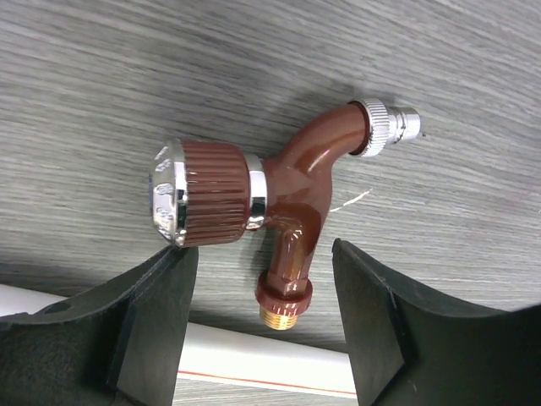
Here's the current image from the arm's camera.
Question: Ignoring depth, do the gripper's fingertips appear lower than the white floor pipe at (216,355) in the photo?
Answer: No.

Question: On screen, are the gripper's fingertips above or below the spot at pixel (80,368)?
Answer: The gripper's fingertips appear above the spot at pixel (80,368) in the image.

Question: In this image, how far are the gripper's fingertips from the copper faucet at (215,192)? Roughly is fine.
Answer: The distance separating the copper faucet at (215,192) from the fingertips is 2 in.

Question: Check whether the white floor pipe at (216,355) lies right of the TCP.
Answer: No

